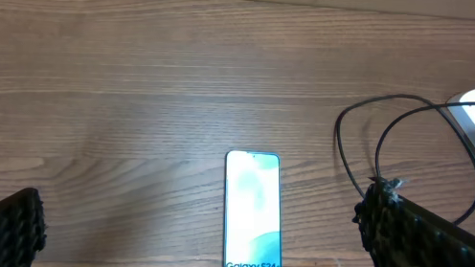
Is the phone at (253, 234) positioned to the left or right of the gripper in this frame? Right
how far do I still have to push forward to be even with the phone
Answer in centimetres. 21.2 centimetres
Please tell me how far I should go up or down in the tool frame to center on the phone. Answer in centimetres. Down by 26.9 centimetres
